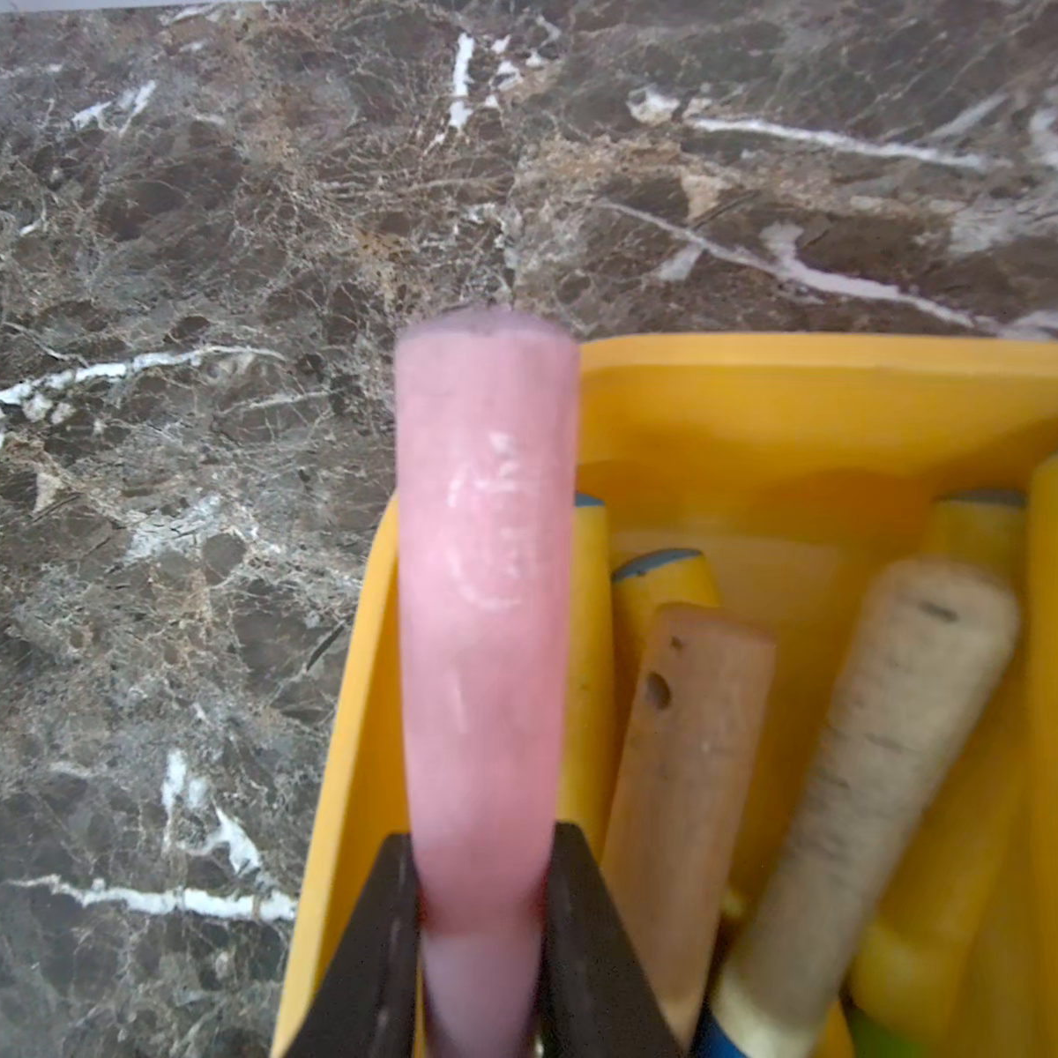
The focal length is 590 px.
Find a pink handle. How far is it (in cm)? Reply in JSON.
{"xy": [467, 718], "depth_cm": 6.9}
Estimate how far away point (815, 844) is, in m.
0.11
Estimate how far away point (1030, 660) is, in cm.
9.8
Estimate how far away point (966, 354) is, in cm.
9.6
